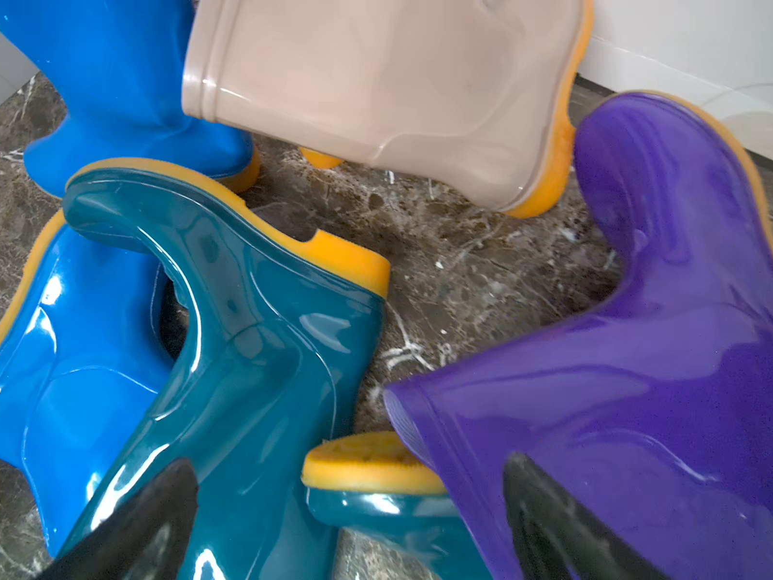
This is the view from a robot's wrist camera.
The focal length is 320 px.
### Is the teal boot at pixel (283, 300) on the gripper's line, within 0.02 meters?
no

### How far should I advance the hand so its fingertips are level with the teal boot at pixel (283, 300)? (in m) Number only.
0.145

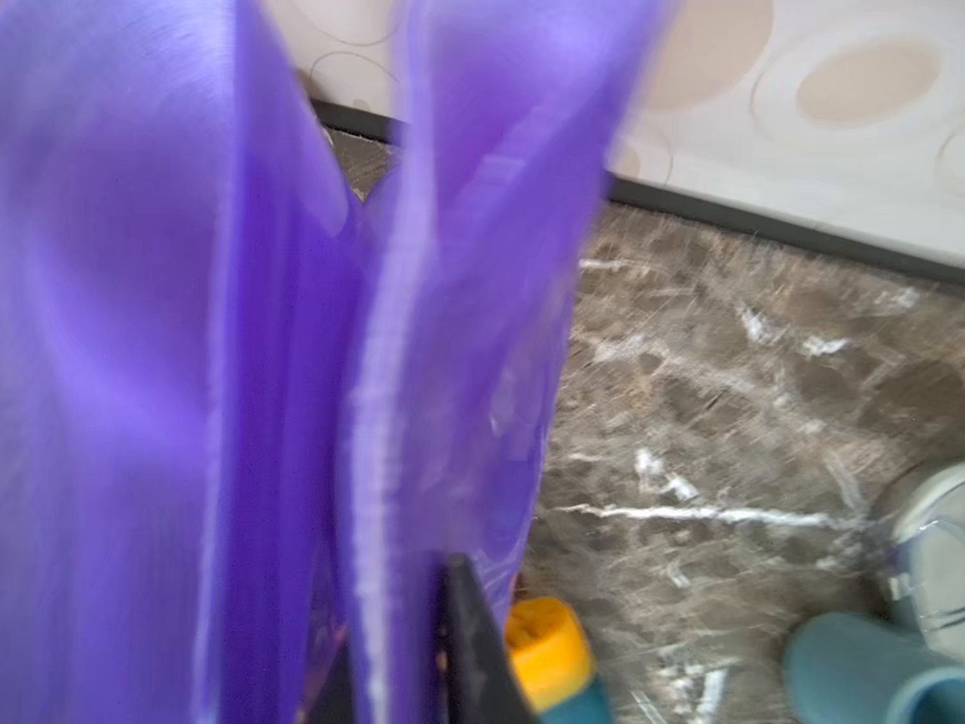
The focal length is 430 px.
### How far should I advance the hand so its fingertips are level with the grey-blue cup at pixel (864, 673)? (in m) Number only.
0.068

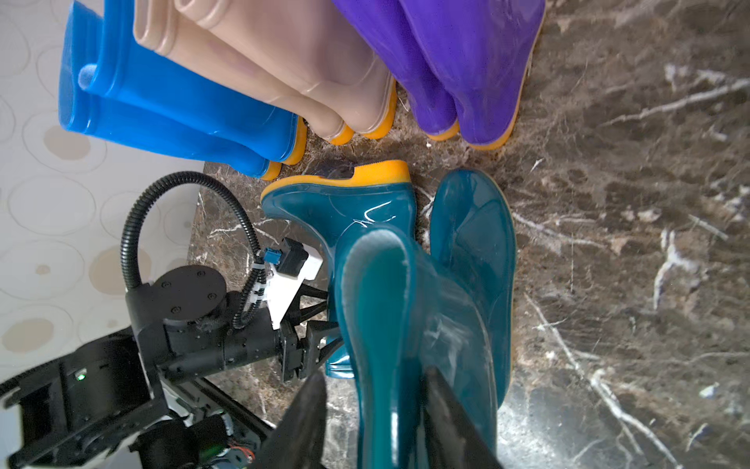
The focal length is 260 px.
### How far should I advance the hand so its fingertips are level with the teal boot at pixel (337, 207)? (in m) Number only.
0.272

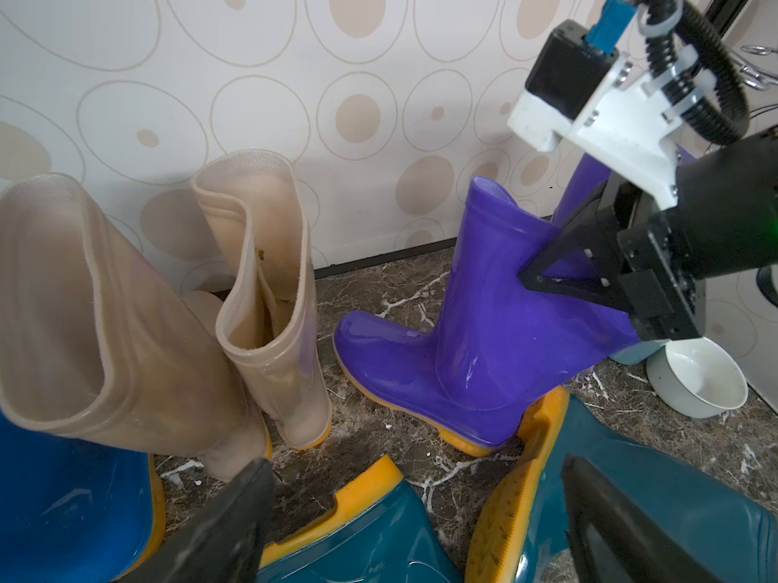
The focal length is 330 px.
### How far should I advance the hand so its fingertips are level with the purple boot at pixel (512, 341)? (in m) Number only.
0.163

